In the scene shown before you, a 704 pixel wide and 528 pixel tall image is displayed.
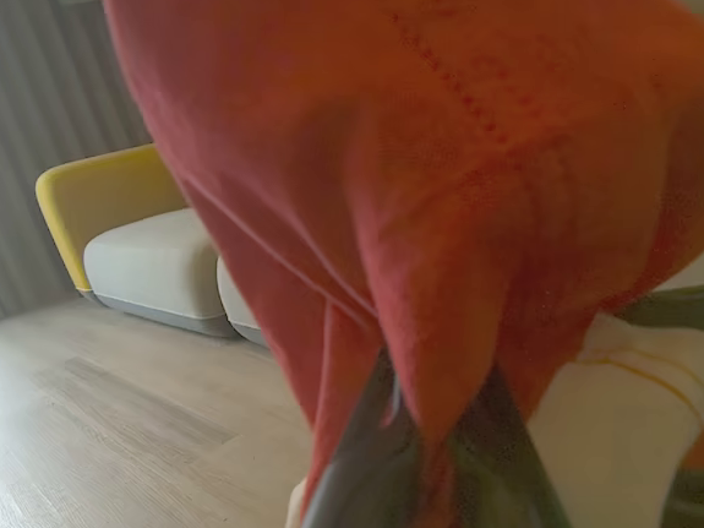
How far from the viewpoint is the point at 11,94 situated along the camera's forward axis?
354.8 centimetres

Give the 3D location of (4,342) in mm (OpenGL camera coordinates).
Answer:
(-1521, -351, -2897)

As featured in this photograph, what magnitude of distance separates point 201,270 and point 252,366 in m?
0.369

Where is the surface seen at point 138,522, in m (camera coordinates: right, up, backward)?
(-0.402, -0.494, -1.203)

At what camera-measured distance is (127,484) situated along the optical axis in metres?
1.357

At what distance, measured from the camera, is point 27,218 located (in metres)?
3.584

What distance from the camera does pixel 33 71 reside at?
11.856 feet

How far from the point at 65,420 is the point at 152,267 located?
0.609 metres

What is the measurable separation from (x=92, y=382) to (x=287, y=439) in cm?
97.8

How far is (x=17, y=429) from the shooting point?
1838mm

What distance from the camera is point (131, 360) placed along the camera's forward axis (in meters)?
2.164

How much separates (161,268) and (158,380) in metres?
0.420

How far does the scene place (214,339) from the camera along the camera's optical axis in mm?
2127

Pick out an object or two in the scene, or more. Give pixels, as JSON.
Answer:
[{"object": "yellow armchair", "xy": [125, 212]}, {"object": "cloth", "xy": [434, 102]}]

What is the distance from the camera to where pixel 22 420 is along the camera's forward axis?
188.4cm
